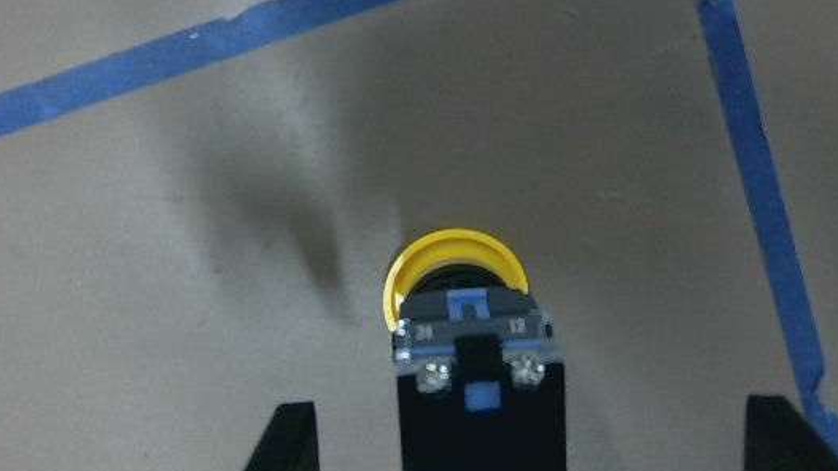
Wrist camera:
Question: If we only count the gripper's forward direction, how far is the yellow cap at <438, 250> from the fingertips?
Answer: Around 3.9 cm

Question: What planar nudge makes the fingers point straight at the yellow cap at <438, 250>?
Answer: Left: 2.1 cm; up: 2.8 cm

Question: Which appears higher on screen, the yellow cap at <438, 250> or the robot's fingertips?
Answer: The yellow cap at <438, 250>

